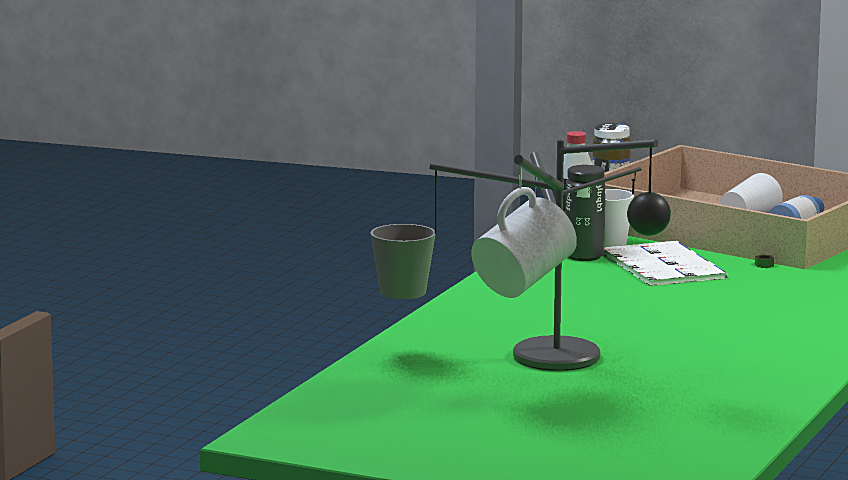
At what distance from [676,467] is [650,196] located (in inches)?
15.82

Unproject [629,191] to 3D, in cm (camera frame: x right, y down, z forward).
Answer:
(32.0, -7.6, 433.8)

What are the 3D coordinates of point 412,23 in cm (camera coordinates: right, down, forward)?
(-3.0, -56.9, 731.7)

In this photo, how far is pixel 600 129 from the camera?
4.499 metres

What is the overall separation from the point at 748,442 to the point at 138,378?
2.528 m

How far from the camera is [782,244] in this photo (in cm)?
419.5

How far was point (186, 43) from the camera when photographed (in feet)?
24.709

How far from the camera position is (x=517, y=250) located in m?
3.547

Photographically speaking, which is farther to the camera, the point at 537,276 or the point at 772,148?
the point at 772,148

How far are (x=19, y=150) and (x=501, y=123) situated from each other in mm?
2227

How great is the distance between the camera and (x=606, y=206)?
4.255 m

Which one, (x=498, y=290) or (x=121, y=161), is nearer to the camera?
(x=498, y=290)

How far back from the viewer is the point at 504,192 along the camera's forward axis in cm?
586.3

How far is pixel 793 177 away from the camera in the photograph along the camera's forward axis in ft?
14.754

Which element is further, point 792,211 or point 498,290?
point 792,211

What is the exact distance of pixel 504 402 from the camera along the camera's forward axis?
3589mm

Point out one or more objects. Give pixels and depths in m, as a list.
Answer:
- ball (648,213): 3.579 m
- mug (523,244): 3.555 m

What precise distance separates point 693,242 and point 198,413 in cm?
157.8
